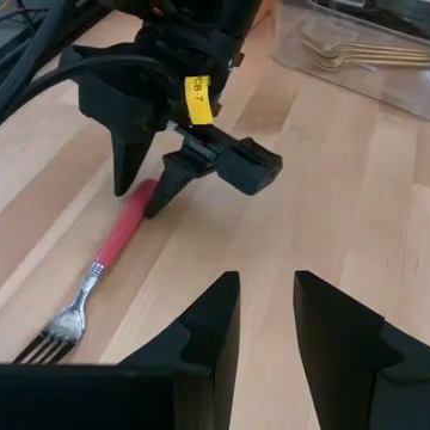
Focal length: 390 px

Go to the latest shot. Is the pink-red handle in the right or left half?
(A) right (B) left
B
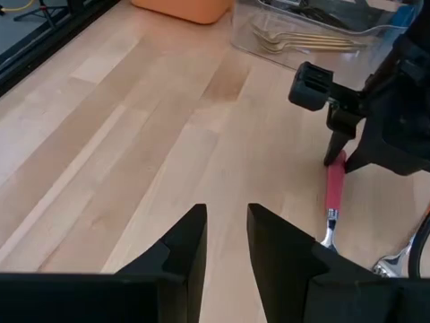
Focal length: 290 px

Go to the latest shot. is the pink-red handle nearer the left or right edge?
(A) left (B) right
B
